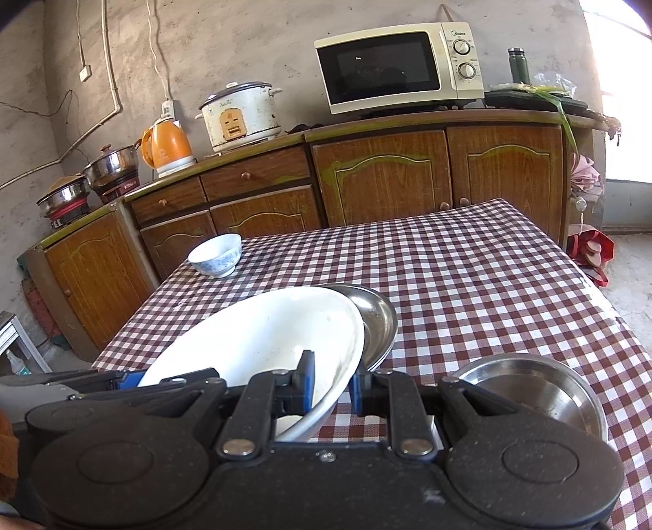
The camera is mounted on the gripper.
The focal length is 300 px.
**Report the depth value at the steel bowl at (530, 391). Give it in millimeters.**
230 mm

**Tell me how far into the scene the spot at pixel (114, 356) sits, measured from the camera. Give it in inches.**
18.2 in

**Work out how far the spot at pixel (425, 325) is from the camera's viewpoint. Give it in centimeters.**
39.4 cm

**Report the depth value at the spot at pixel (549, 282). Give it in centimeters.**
38.5 cm

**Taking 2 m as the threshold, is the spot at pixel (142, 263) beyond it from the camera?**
no

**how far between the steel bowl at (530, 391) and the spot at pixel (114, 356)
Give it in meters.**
0.643 m

